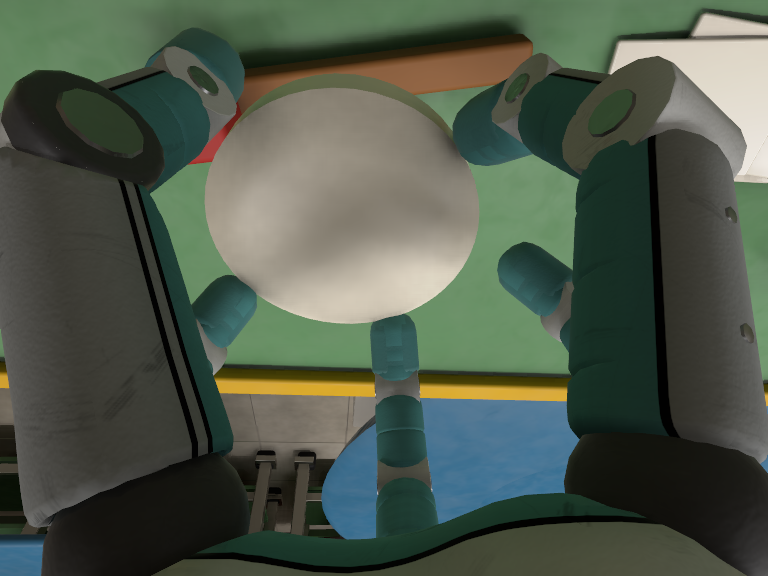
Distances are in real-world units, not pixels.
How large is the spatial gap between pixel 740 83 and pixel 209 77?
1.051 feet

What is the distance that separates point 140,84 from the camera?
0.069m

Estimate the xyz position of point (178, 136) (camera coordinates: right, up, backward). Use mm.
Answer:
(-34, 25, -72)

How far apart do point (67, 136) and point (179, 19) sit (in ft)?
0.804

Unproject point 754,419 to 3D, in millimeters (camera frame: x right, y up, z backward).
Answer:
(35, -13, -41)

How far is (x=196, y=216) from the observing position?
0.327 m

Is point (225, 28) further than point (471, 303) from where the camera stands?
No

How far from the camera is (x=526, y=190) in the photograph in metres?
0.323

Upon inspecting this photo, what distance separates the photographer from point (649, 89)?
0.057 m

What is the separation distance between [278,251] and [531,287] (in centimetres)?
8.1

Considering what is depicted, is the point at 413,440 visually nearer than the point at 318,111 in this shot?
No

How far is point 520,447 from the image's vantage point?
27.98 inches

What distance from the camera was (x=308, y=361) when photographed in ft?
1.477

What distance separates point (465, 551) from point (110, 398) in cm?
3.5

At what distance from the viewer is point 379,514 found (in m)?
0.132

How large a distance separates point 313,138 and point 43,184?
72mm

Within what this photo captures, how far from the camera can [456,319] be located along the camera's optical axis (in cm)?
41.5

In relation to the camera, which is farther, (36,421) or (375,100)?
(375,100)

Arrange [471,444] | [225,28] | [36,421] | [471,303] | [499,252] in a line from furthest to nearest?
[471,444] > [471,303] > [499,252] > [225,28] > [36,421]

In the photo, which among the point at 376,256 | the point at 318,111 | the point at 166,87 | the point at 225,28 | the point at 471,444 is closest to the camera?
the point at 166,87

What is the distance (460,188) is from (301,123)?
48mm

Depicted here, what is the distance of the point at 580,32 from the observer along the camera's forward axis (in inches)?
9.95

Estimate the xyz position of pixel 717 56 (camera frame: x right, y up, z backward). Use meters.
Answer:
(0.198, 0.138, -0.254)
